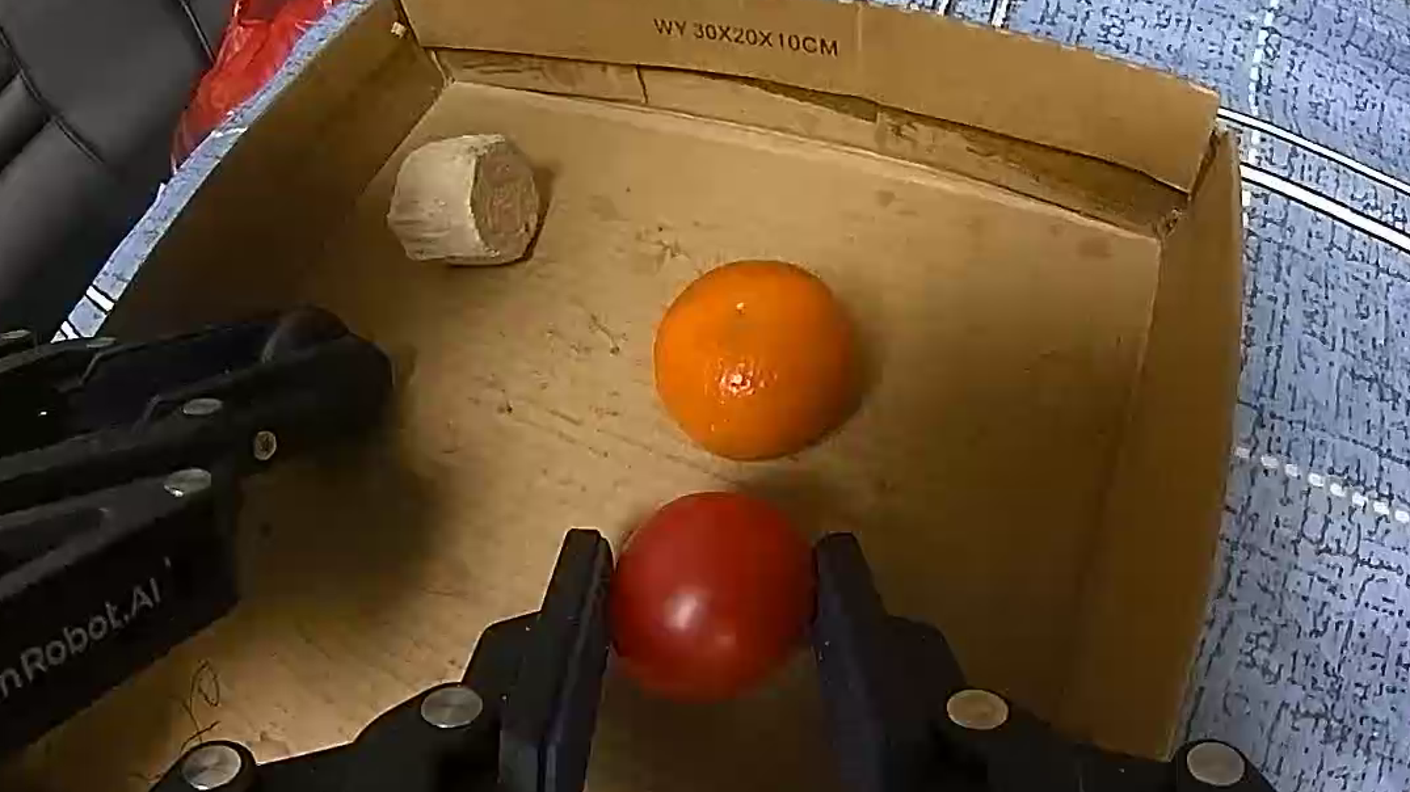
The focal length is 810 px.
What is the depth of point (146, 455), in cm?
9.4
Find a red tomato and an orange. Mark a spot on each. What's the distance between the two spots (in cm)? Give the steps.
Red tomato: at (710, 595), depth ≈ 10.2 cm
Orange: at (750, 356), depth ≈ 12.5 cm
Gap across the image ≈ 3.2 cm
Depth gap = 12.5 - 10.2 = 2.3 cm
Straight-line distance = sqrt(gap across the image^2 + depth gap^2) = sqrt(3.2^2 + 2.3^2) = 3.9 cm
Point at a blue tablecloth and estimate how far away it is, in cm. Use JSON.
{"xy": [1371, 359], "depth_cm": 12.7}
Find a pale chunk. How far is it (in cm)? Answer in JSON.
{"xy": [466, 201], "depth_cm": 15.5}
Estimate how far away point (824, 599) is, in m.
0.102
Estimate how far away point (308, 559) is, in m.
0.147
